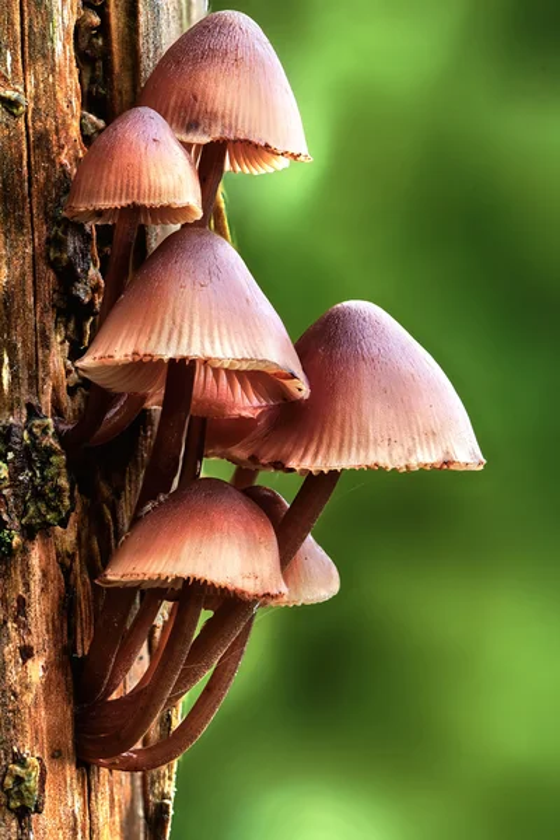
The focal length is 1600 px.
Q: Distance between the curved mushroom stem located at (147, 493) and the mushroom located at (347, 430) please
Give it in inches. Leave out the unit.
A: 1.0
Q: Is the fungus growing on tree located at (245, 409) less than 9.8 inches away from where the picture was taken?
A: Yes
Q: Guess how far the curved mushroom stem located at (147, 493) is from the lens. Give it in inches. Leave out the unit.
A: 7.5
